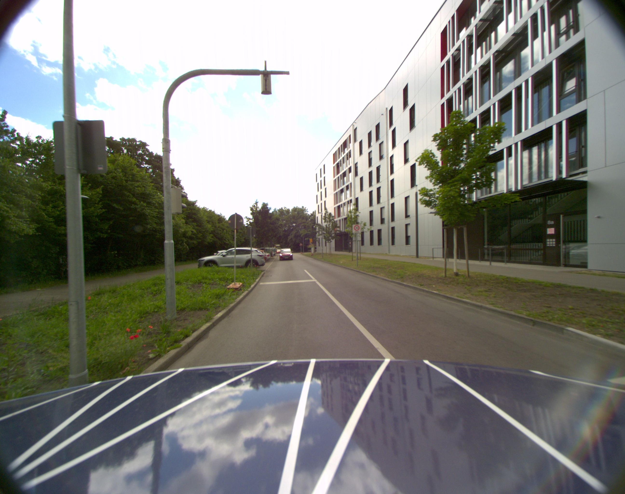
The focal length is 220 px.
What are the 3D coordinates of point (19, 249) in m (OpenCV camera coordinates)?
(-11.75, 0.02, 8.77)

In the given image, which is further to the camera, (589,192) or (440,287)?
(589,192)

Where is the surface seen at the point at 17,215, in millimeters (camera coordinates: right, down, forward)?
(-10574, -1199, 7835)

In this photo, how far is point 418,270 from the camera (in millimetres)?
11236

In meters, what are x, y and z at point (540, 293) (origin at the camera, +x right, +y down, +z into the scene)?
(6.00, 1.17, 5.81)

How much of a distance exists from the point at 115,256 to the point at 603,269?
26.3 metres

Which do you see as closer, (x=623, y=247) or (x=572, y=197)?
(x=623, y=247)

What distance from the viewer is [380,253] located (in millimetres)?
27052

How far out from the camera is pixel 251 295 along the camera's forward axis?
8250mm

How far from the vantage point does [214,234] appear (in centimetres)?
3294

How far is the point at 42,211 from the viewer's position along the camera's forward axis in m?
8.81

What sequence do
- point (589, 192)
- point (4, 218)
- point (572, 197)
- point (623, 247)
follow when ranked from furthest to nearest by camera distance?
point (572, 197), point (589, 192), point (623, 247), point (4, 218)

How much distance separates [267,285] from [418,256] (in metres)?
13.5

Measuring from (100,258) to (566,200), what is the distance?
26128 mm

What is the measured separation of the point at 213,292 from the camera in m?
8.39

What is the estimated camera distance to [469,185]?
7843 millimetres

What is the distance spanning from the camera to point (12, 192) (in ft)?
25.1

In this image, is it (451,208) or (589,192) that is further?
(589,192)

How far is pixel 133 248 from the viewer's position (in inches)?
657

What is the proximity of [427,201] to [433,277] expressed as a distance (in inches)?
127

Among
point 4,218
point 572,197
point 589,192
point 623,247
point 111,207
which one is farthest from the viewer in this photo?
point 111,207

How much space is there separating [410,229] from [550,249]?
41.4 feet

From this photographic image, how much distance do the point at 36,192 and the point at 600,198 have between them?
2238 cm
